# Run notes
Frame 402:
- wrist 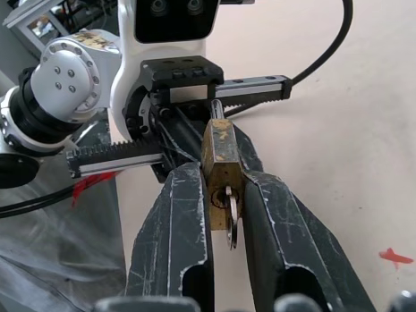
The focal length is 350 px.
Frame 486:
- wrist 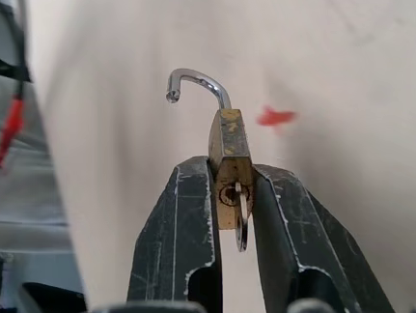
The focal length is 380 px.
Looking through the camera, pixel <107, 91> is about 227 mm away.
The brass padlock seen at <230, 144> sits 95 mm from the camera.
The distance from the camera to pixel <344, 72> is 107 mm.
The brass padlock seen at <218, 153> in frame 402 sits 90 mm from the camera.
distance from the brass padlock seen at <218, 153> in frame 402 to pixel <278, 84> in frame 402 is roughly 109 mm
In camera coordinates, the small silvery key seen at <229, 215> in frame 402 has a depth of 89 mm.
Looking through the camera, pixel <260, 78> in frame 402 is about 187 mm away.
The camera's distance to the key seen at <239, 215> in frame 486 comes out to 95 mm.
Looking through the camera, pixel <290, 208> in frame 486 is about 75 mm away.
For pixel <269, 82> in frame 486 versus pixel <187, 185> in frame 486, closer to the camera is pixel <187, 185> in frame 486.
